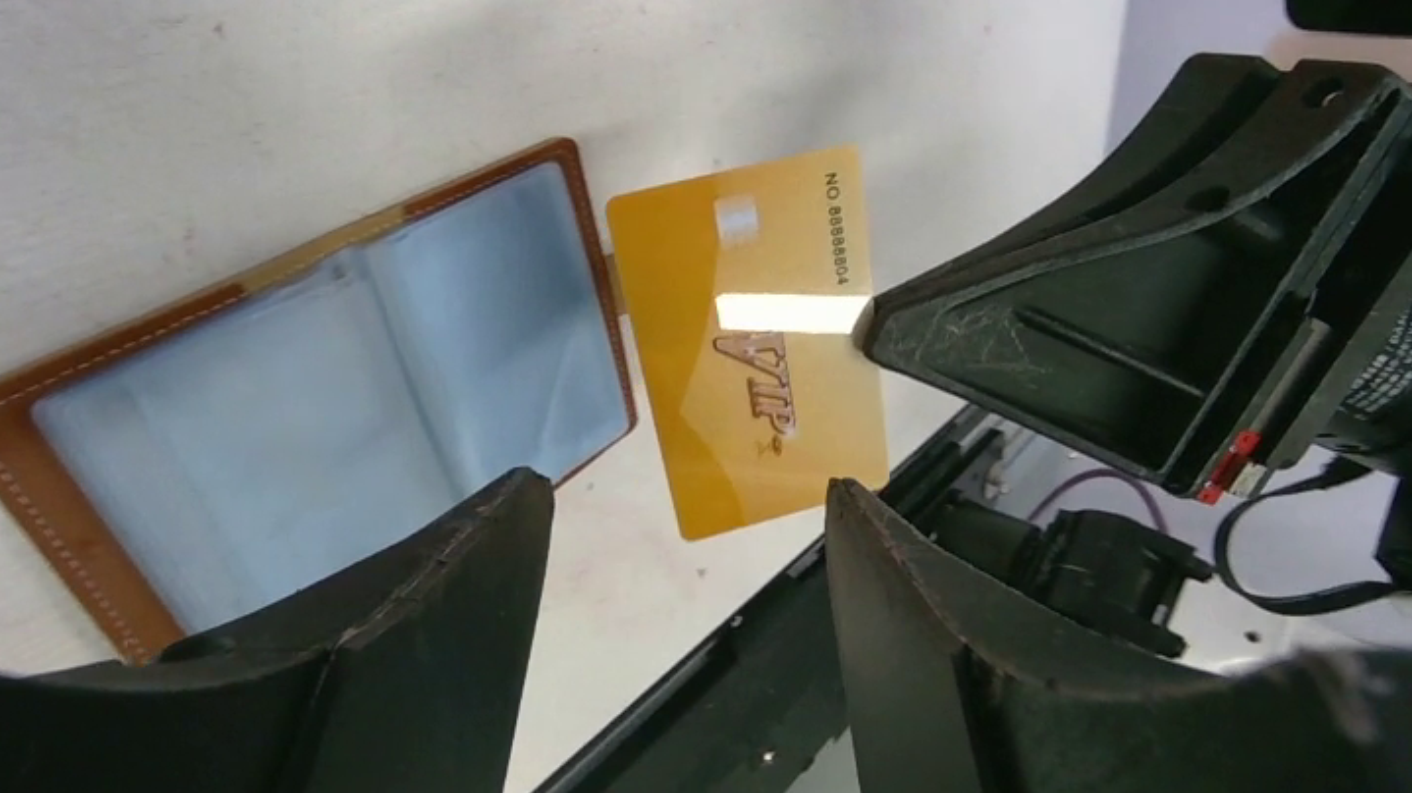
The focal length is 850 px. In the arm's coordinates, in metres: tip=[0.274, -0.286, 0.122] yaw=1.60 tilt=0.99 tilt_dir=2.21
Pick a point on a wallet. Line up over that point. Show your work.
Wallet: at (211, 454)
Spot straight below the gripper: (369, 361)
Gap right in the image ≈ -0.039 m
Gap up in the image ≈ -0.012 m
Image right, in the arm's axes = (cos(yaw), sin(yaw)) = (cos(1.60), sin(1.60)) = (-0.029, 1.000)
Image up, in the arm's axes = (-sin(yaw), cos(yaw)) = (-1.000, -0.029)
Move = gap right · image right + gap up · image up = -0.039 · (-0.029, 1.000) + (-0.012) · (-1.000, -0.029) = (0.013, -0.039) m
Target = tip + move = (0.274, -0.286) + (0.013, -0.039) = (0.287, -0.325) m
Distance to move = √(0.013² + (-0.039)²) = 0.041 m
Lined up to begin with (within 0.02 m)? 0.041 ≥ 0.02, so no
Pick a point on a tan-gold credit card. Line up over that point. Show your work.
Tan-gold credit card: at (737, 242)
Spot straight below the gripper: (369, 361)
Gap right in the image ≈ 0.043 m
Gap up in the image ≈ 0.034 m
Image right, in the arm's axes = (cos(yaw), sin(yaw)) = (cos(1.60), sin(1.60)) = (-0.029, 1.000)
Image up, in the arm's axes = (-sin(yaw), cos(yaw)) = (-1.000, -0.029)
Move = gap right · image right + gap up · image up = 0.043 · (-0.029, 1.000) + 0.034 · (-1.000, -0.029) = (-0.035, 0.042) m
Target = tip + move = (0.274, -0.286) + (-0.035, 0.042) = (0.239, -0.244) m
Distance to move = √((-0.035)² + 0.042²) = 0.055 m
Lined up to begin with (within 0.02 m)? 0.055 ≥ 0.02, so no
